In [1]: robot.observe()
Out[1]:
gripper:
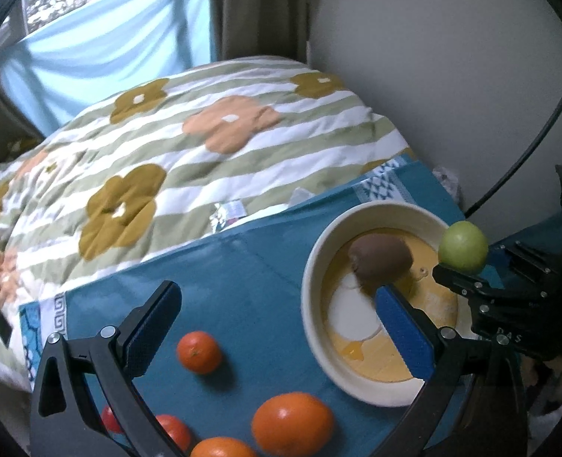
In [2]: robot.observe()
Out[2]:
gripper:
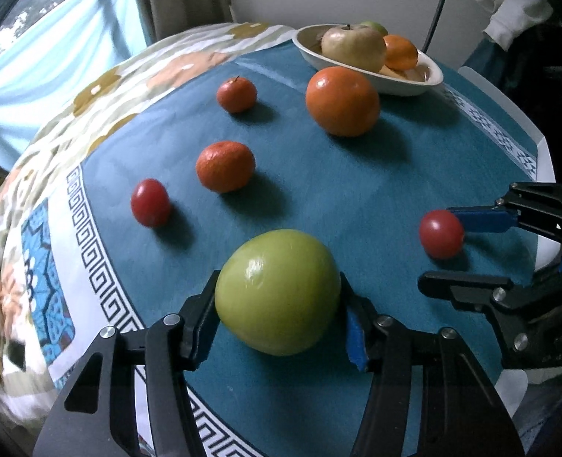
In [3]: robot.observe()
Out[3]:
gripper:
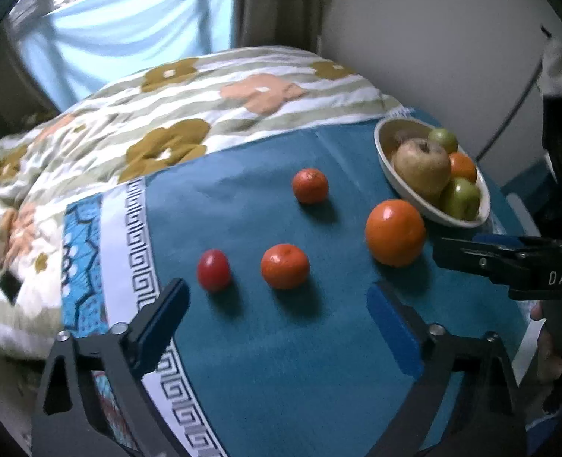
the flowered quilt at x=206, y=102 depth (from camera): 24.5 inches
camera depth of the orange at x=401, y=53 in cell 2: 7.6 inches
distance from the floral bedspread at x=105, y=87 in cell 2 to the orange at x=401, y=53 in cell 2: 39.9 inches
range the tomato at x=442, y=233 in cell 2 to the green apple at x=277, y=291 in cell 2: 4.1 inches
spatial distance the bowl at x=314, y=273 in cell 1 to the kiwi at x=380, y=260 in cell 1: 2.3 inches
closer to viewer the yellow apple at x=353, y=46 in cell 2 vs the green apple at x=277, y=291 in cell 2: The green apple
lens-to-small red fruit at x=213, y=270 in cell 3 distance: 6.6 inches
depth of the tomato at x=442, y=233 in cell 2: 4.4 inches
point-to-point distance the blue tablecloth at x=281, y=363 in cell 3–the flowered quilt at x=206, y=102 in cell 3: 28.6 inches
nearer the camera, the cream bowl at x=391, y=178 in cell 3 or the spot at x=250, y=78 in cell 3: The cream bowl at x=391, y=178 in cell 3
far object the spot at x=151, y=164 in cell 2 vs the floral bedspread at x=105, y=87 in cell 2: The floral bedspread at x=105, y=87 in cell 2
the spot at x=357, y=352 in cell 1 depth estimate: 6.8 inches
